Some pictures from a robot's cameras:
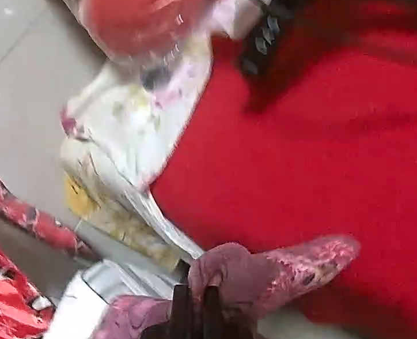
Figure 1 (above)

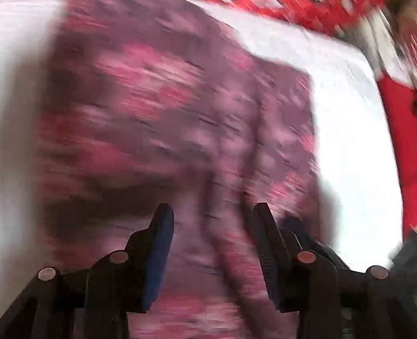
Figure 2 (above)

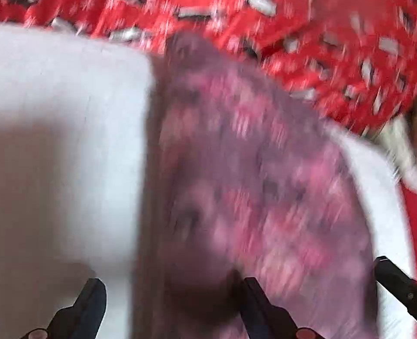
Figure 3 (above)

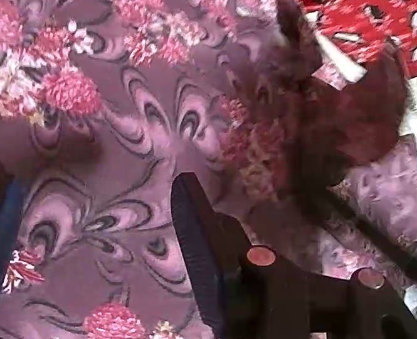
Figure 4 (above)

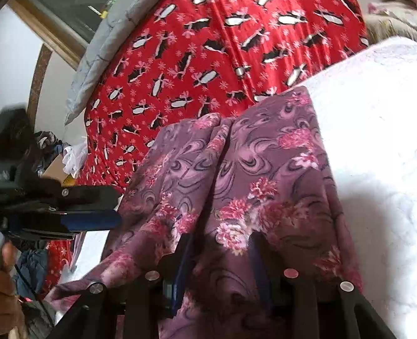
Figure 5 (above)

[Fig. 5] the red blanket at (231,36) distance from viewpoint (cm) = 29.1
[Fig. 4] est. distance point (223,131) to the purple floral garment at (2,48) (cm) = 12.3
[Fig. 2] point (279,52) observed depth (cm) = 31.0
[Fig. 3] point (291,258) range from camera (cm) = 15.0
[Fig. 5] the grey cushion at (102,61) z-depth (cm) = 34.4
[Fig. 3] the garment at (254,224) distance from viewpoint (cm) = 14.7
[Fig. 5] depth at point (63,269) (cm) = 62.1
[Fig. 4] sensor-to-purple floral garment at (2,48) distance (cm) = 12.8
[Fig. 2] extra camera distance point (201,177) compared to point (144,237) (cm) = 10.9
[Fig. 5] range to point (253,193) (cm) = 13.4
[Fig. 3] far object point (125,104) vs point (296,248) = point (125,104)
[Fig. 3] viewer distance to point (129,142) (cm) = 18.0
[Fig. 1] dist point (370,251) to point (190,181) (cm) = 15.5
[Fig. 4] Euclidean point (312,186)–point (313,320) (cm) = 18.2
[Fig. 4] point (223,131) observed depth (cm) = 21.2
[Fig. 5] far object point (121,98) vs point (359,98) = point (121,98)
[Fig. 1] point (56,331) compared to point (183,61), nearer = point (56,331)
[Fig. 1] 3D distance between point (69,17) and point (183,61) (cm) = 34.2
